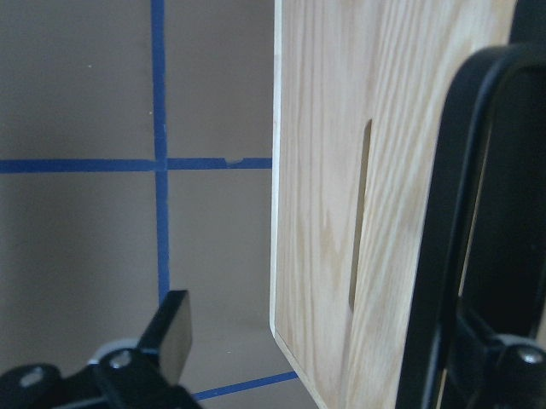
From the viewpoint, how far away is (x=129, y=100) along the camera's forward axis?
0.305 meters

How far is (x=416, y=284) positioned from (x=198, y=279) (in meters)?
0.264

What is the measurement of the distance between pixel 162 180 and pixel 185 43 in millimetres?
110

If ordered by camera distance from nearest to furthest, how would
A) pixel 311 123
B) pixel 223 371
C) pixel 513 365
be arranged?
pixel 513 365 → pixel 311 123 → pixel 223 371

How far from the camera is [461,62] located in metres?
0.165

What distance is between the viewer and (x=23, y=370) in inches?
3.62

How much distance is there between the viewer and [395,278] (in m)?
0.202

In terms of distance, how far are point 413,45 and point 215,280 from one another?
0.260 metres

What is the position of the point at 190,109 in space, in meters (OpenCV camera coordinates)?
(-0.069, -0.079, 0.321)

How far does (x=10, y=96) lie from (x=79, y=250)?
0.406 ft

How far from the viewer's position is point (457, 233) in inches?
4.30

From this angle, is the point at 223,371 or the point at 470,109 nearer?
the point at 470,109

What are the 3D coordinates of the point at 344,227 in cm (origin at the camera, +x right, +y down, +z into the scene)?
(4.3, 1.4, 24.5)

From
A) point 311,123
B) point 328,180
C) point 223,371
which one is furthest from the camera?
point 223,371

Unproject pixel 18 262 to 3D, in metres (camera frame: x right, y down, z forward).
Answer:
(-0.199, 0.043, 0.306)

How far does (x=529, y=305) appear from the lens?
0.418 ft

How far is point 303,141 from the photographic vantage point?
305 mm

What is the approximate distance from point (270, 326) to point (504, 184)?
1.041 ft

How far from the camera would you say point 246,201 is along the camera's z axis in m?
0.356

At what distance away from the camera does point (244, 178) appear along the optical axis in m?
0.350

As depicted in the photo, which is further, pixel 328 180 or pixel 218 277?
pixel 218 277
